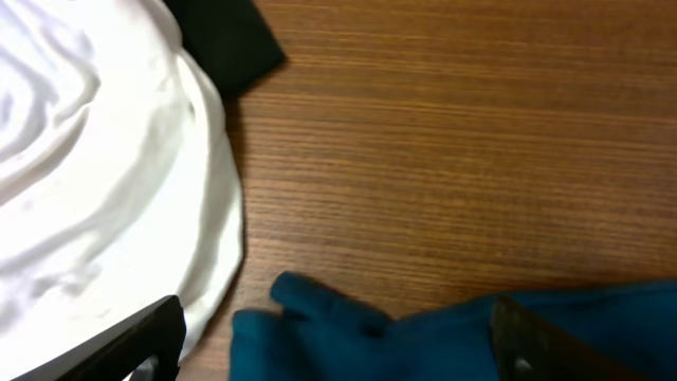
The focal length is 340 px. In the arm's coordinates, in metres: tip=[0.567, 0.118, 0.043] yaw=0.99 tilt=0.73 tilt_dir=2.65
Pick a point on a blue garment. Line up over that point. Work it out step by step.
Blue garment: at (332, 340)
Spot straight below the gripper: (345, 304)
Gap right in the image ≈ -0.005 m
Gap up in the image ≈ -0.014 m
Image right, in the arm's axes = (cos(yaw), sin(yaw)) = (cos(0.99), sin(0.99)) = (0.549, 0.836)
Image up, in the arm's axes = (-sin(yaw), cos(yaw)) = (-0.836, 0.549)
Move = gap right × image right + gap up × image up = -0.005 × (0.549, 0.836) + (-0.014) × (-0.836, 0.549) = (0.009, -0.012) m
Goal = tip + move = (0.567, 0.118) + (0.009, -0.012) = (0.576, 0.106) m
Distance to move = √(0.009² + (-0.012)²) = 0.015 m
Lined up to begin with (within 0.02 m)? 0.015 < 0.02, so yes
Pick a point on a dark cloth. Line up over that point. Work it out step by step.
Dark cloth: at (231, 46)
Spot straight below the gripper: (345, 304)
Gap right in the image ≈ -0.058 m
Gap up in the image ≈ 0.123 m
Image right, in the arm's axes = (cos(yaw), sin(yaw)) = (cos(0.99), sin(0.99)) = (0.549, 0.836)
Image up, in the arm's axes = (-sin(yaw), cos(yaw)) = (-0.836, 0.549)
Move = gap right × image right + gap up × image up = -0.058 × (0.549, 0.836) + 0.123 × (-0.836, 0.549) = (-0.135, 0.019) m
Goal = tip + move = (0.567, 0.118) + (-0.135, 0.019) = (0.432, 0.137) m
Distance to move = √((-0.135)² + 0.019²) = 0.136 m
Lined up to begin with (within 0.02 m)? 0.136 ≥ 0.02, so no
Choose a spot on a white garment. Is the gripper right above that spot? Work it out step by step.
White garment: at (121, 196)
Spot straight below the gripper: (345, 304)
Gap right in the image ≈ -0.090 m
Gap up in the image ≈ 0.041 m
Image right, in the arm's axes = (cos(yaw), sin(yaw)) = (cos(0.99), sin(0.99)) = (0.549, 0.836)
Image up, in the arm's axes = (-sin(yaw), cos(yaw)) = (-0.836, 0.549)
Move = gap right × image right + gap up × image up = -0.090 × (0.549, 0.836) + 0.041 × (-0.836, 0.549) = (-0.084, -0.053) m
Goal = tip + move = (0.567, 0.118) + (-0.084, -0.053) = (0.483, 0.065) m
Distance to move = √((-0.084)² + (-0.053)²) = 0.099 m
Lined up (within 0.02 m)? 0.099 ≥ 0.02, so no
